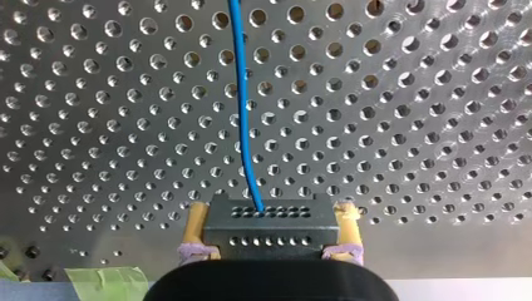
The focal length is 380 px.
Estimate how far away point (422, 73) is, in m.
0.213
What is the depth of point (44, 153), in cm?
26.2
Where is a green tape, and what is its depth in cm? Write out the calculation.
Position in the image: (112, 284)
Endpoints: (73, 284), (147, 284)
Size in pixels = 147 - 73 = 74 px
Actual size ~ 6.7 cm
Depth = focal length * actual size / size in pixels = 380 * 6.7 / 74 = 34.4 cm
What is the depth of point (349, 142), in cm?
24.3
